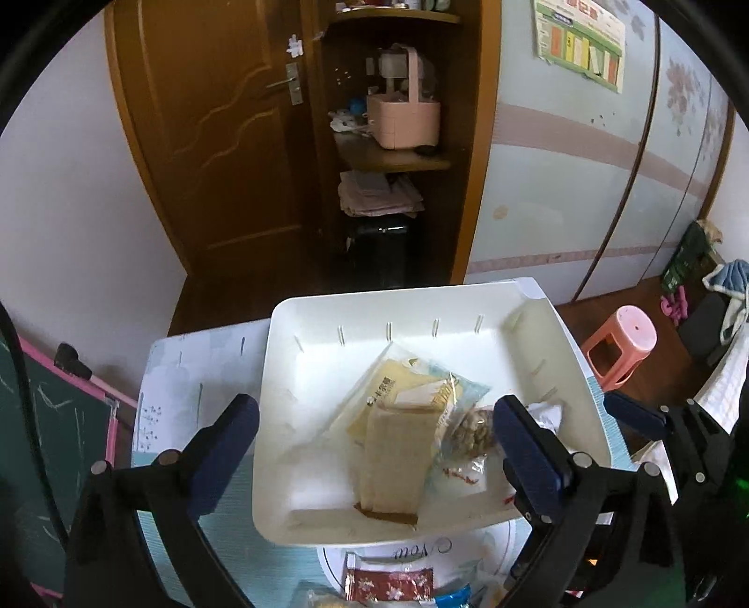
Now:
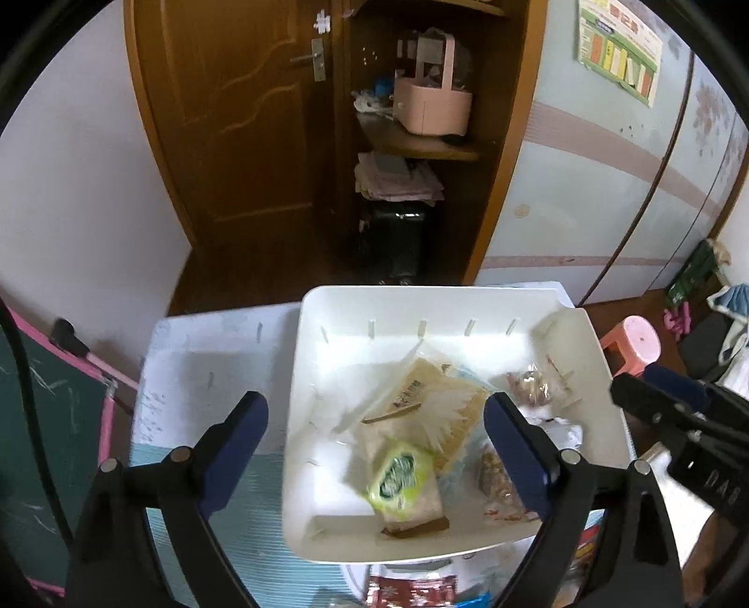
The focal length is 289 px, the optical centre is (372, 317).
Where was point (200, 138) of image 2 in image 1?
[187, 168]
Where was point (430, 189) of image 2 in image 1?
[411, 201]
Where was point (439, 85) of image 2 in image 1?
[407, 99]
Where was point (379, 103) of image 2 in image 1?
[354, 121]
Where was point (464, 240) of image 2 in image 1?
[446, 248]
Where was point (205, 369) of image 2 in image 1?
[196, 382]
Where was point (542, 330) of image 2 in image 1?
[510, 324]
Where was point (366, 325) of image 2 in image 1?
[335, 331]
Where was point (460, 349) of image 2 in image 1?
[430, 348]
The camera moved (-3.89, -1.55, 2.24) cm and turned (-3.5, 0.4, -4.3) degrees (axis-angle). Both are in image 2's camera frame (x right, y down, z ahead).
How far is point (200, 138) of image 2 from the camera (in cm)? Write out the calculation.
Same point in image 1: (187, 168)
Lens distortion: too large to triangulate
Estimated depth: about 91.2 cm
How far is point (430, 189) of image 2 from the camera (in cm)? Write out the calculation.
Same point in image 1: (411, 201)
Lens distortion: too large to triangulate
Estimated depth: about 92.8 cm
